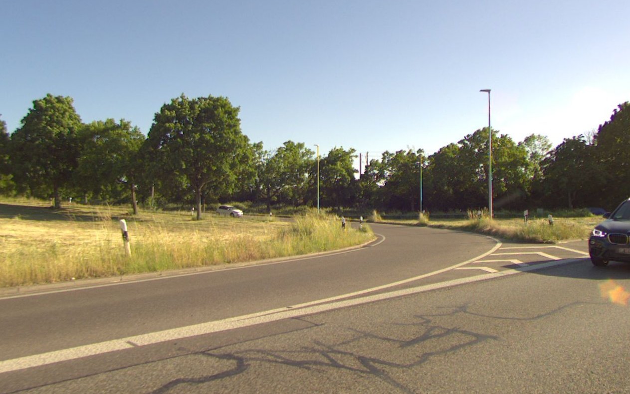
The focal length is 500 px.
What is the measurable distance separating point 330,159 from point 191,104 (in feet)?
93.5

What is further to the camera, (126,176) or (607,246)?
(126,176)

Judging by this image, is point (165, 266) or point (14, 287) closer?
point (14, 287)

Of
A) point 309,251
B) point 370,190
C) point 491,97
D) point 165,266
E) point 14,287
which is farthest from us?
point 370,190

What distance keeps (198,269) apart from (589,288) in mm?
7590

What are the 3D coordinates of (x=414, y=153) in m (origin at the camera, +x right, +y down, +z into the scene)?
(15.40, -6.57, 78.55)

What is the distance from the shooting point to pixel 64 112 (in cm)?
6007

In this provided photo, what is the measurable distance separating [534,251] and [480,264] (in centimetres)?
328

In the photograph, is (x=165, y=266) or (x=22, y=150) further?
(x=22, y=150)

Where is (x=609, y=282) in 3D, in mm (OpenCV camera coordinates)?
(5220, 1462, 9208)

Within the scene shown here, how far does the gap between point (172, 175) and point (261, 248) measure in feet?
133

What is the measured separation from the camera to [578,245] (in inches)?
626

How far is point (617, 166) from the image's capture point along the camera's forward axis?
76416 mm

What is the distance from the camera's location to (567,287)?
8.53m

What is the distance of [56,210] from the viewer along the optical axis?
5845 centimetres

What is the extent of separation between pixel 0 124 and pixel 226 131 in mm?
43394

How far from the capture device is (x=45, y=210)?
56375 millimetres

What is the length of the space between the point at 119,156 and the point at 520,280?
56020mm

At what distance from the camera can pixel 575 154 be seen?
76370mm

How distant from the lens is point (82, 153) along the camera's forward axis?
186 feet

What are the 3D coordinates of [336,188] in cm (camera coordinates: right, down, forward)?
(333, -140, 7997)

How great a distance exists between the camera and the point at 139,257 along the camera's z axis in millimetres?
10642

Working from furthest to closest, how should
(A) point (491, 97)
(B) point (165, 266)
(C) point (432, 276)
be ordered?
1. (A) point (491, 97)
2. (B) point (165, 266)
3. (C) point (432, 276)
